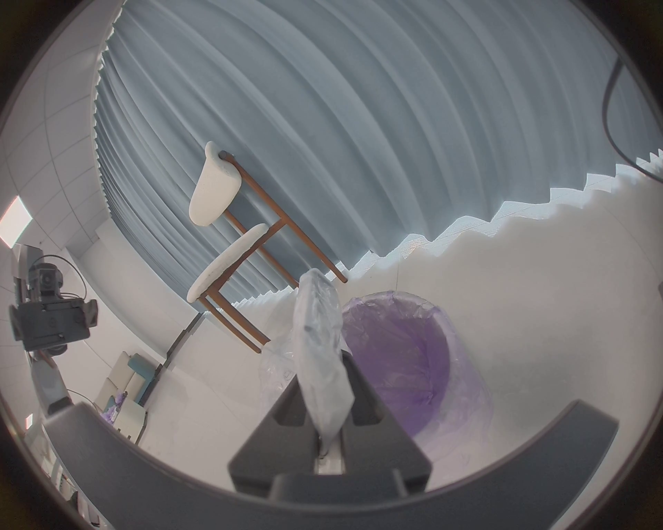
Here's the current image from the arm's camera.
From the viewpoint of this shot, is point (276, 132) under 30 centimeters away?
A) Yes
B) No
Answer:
B
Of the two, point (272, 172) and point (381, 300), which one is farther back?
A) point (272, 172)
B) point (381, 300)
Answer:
A
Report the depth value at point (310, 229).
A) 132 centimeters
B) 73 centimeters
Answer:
B
